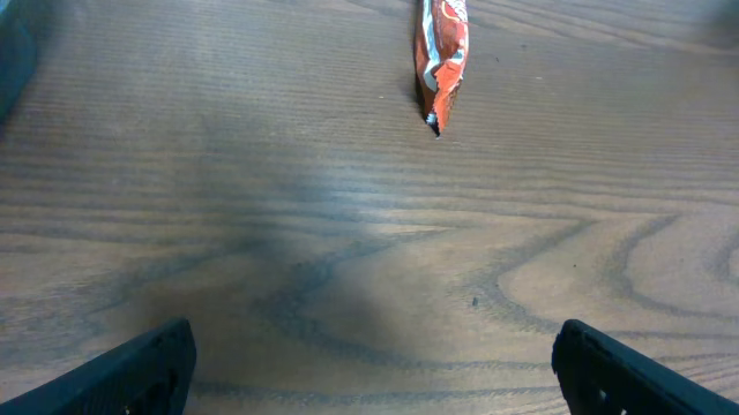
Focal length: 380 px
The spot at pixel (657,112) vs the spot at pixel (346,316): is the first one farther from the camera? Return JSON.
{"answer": true}
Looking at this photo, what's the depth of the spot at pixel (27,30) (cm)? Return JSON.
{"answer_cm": 20.2}
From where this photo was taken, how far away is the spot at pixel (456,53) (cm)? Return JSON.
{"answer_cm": 22.1}
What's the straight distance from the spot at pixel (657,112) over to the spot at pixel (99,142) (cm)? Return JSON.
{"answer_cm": 41.6}
